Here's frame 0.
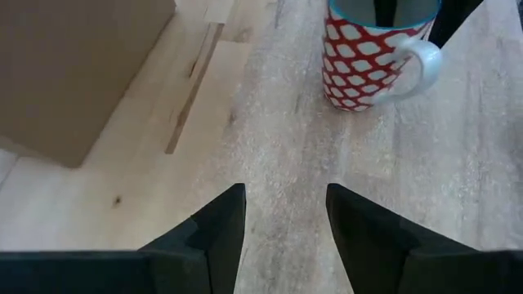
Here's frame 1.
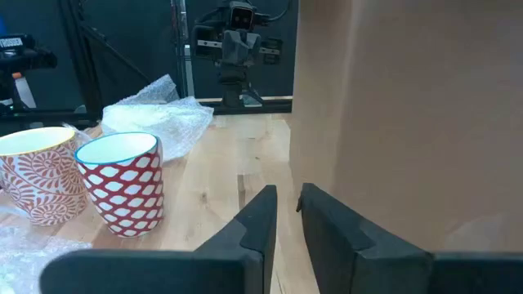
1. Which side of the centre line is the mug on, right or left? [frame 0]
right
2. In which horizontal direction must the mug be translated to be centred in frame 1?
right
